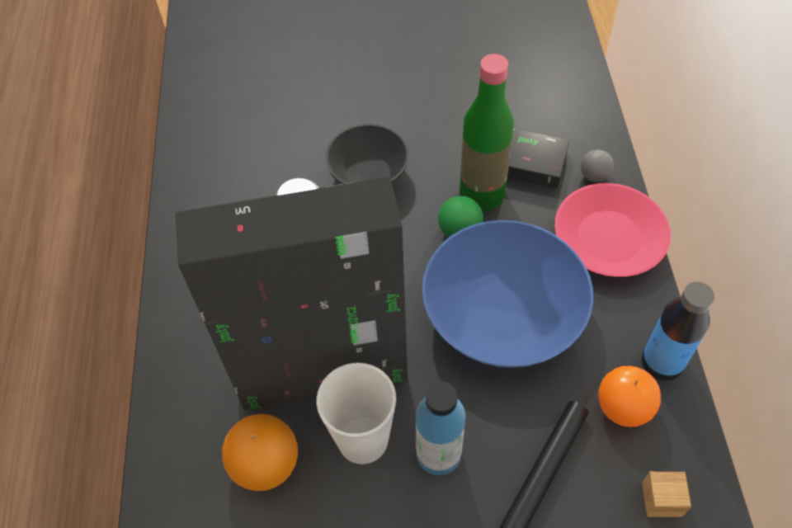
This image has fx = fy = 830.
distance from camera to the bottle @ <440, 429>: 80 cm
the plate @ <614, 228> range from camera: 107 cm
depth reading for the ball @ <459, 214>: 102 cm
